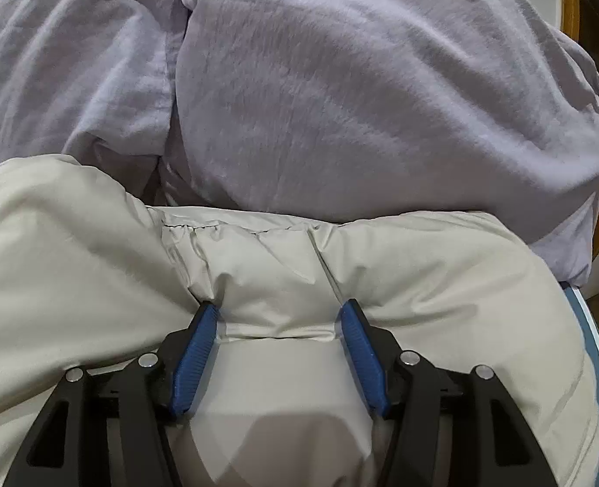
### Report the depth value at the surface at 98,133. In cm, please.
Approximately 12.3 centimeters

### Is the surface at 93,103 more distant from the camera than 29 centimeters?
Nope

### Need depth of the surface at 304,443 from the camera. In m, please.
Approximately 0.069 meters

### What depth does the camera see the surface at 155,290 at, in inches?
Approximately 3.9 inches

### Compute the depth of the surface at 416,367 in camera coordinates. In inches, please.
Approximately 2.8 inches

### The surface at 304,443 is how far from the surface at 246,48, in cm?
Approximately 17.0 centimeters

